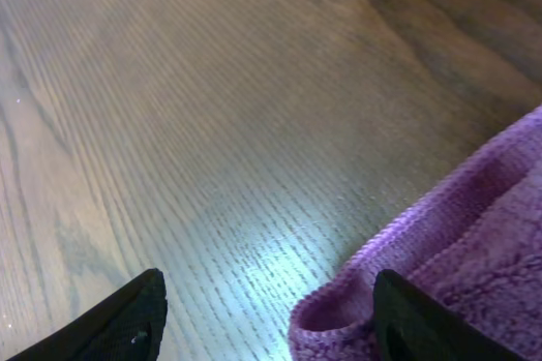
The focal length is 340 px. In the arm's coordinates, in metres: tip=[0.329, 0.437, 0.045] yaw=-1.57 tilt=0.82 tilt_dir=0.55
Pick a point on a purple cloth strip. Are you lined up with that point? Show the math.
Purple cloth strip: pixel (492, 243)
Spot straight below the gripper: (326, 284)
Error right in the picture ≈ 0.059 m
Error up in the picture ≈ 0.015 m
Picture right, in the arm's axes = (cos(yaw), sin(yaw)) = (cos(-1.57), sin(-1.57)) = (0.001, -1.000)
Picture up, in the arm's axes = (-sin(yaw), cos(yaw)) = (1.000, 0.001)
Move = error right * picture right + error up * picture up = 0.059 * (0.001, -1.000) + 0.015 * (1.000, 0.001) = (0.015, -0.059) m
Target = tip + move = (0.329, 0.437) + (0.015, -0.059) = (0.344, 0.378) m
Distance to move = sqrt(0.015^2 + (-0.059)^2) = 0.061 m
Lined up (within 0.02 m)? 0.061 >= 0.02, so no
